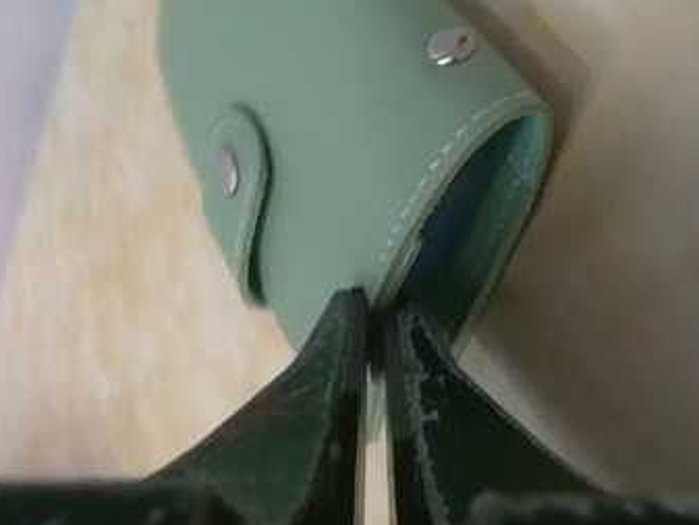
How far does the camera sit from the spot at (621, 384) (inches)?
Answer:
5.0 in
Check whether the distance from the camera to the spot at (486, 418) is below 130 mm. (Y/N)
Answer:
Y
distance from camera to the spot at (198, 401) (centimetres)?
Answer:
25.7 cm
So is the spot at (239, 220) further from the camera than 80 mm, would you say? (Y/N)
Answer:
Y
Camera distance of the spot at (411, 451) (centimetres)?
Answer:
8.6 cm
